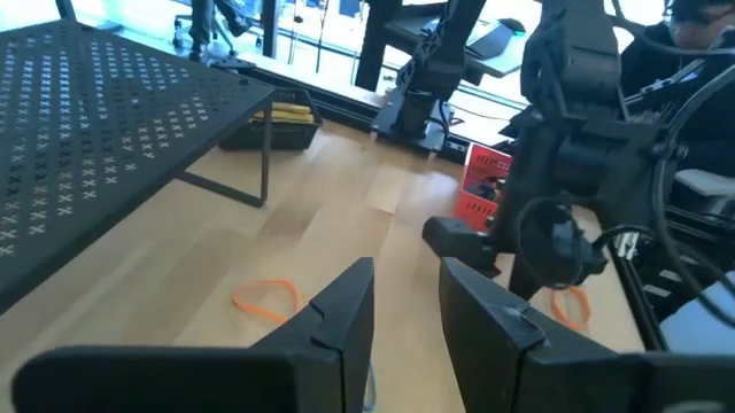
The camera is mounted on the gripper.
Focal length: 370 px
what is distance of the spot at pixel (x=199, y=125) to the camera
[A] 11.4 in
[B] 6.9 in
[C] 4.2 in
A
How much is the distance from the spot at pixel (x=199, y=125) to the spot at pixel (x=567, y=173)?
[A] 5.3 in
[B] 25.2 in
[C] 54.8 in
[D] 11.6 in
D
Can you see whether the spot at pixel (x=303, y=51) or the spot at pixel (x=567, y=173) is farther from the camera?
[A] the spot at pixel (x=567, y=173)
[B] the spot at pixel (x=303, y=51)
B
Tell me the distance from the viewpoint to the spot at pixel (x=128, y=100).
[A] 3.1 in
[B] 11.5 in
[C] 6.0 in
B
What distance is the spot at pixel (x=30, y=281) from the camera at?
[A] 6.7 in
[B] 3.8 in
A
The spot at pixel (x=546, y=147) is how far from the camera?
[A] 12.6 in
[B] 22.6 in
A
